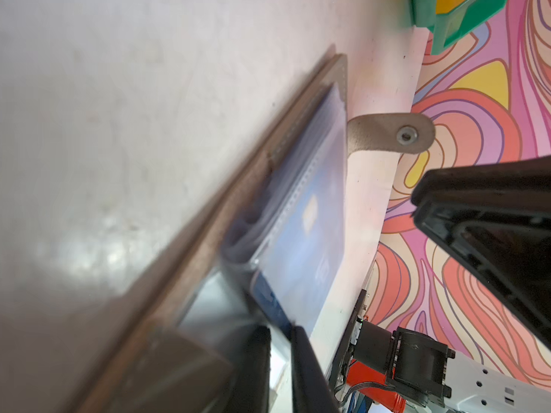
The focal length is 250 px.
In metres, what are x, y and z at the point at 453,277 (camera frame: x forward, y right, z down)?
(0.619, 0.443, 0.164)

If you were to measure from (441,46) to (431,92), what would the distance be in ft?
1.219

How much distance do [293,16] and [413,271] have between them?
28.80 inches

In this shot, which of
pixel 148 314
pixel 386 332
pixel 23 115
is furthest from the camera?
pixel 386 332

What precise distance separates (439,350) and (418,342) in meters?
0.025

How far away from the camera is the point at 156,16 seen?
3.6 centimetres

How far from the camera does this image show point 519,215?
8.6 centimetres

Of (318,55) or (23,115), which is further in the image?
(318,55)

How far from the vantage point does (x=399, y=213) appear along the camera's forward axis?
0.649m

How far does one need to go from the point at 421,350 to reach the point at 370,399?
528 mm

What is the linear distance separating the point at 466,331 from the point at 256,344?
0.776 metres

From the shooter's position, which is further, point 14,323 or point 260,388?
point 260,388

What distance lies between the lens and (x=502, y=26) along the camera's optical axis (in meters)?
0.488

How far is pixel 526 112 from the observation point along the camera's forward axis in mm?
496

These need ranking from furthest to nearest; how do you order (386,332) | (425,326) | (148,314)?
(425,326), (386,332), (148,314)

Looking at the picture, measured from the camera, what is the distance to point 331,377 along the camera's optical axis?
14.41 inches

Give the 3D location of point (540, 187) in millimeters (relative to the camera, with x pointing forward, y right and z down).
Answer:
(86, 93, -6)

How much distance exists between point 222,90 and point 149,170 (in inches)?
0.81

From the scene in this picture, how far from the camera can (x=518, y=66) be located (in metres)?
0.488

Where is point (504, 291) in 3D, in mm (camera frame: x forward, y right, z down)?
(100, 92, 32)

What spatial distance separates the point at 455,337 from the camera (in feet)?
2.116

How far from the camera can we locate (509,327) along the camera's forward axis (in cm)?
58.3

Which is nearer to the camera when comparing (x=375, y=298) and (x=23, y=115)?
(x=23, y=115)
